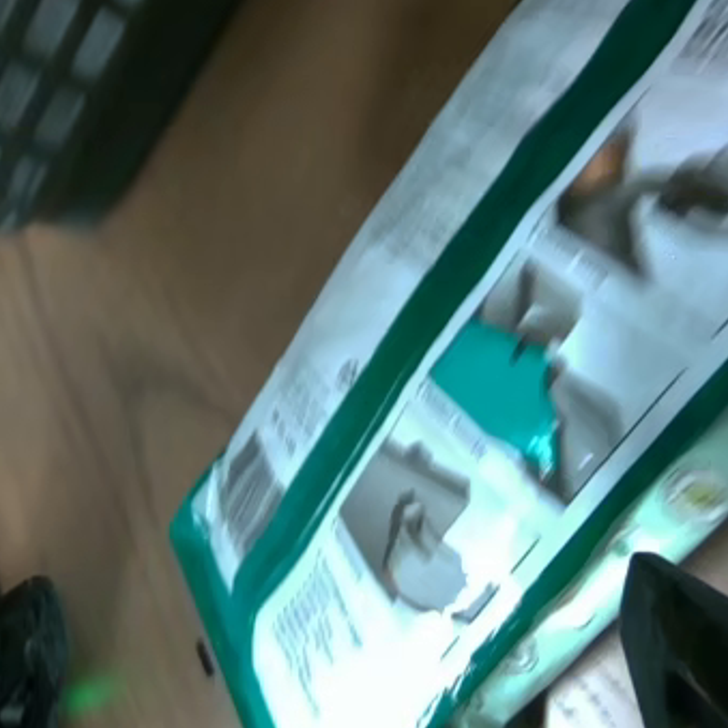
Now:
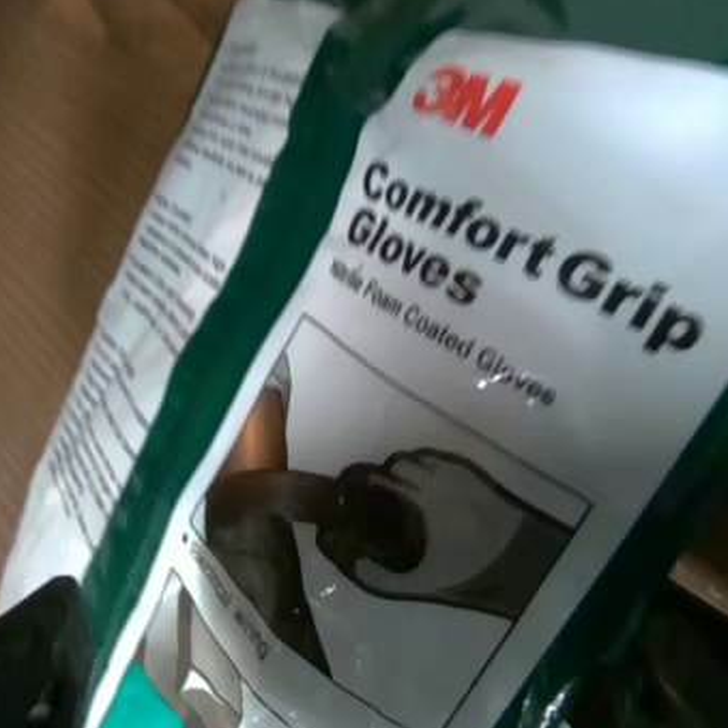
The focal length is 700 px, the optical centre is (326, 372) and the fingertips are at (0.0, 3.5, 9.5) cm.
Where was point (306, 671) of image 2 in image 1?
[637, 281]
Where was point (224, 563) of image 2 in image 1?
[574, 231]
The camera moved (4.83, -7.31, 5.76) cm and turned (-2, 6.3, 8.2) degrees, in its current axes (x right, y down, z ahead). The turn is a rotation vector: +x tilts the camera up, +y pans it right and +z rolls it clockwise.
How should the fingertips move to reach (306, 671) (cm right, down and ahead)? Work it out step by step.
In image 1: (637, 281)
Lens distortion: small
With the camera's turn undone = (637, 281) rotated by (2, -6.3, -8.2) degrees = (534, 224)
Parallax in y = 224 - 671 = -447 px
Pixels from centre = 224 - 372 = -148 px
Depth = (focal length × move down - pixels from centre × move ahead) / parallax = (700 × (-7.31) - (-148) × 5.76) / (-447) = (-5117 - (-852.48)) / (-447) = -4264.52 / (-447) = 9.5 cm
Right of the camera = (x - centre x) × depth / focal length = (306 - 326) × 9.5 / 700 = -0.3 cm
Down from the camera = (y - centre y) × depth / focal length = (671 - 372) × 9.5 / 700 = 4.1 cm
Offset = (right, down, depth) - fingertips = (-0.3, 4.1, 9.5) - (0.0, 3.5, 9.5) = (-0.3, 0.6, 0.0) cm
Between the fingers? yes
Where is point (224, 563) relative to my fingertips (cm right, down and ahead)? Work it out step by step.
In image 1: (574, 231)
Lens distortion: small
With the camera's turn undone = (574, 231) rotated by (2, -6.3, -8.2) degrees = (469, 182)
Parallax in y = 182 - 563 = -381 px
Pixels from centre = 182 - 372 = -190 px
Depth = (focal length × move down - pixels from centre × move ahead) / parallax = (700 × (-7.31) - (-190) × 5.76) / (-381) = (-5117 - (-1094.4)) / (-381) = -4022.6 / (-381) = 10.6 cm
Right of the camera = (x - centre x) × depth / focal length = (224 - 326) × 10.6 / 700 = -1.5 cm
Down from the camera = (y - centre y) × depth / focal length = (563 - 372) × 10.6 / 700 = 2.9 cm
Offset = (right, down, depth) - fingertips = (-1.5, 2.9, 10.6) - (0.0, 3.5, 9.5) = (-1.5, -0.6, 1.1) cm
Between the fingers? maybe
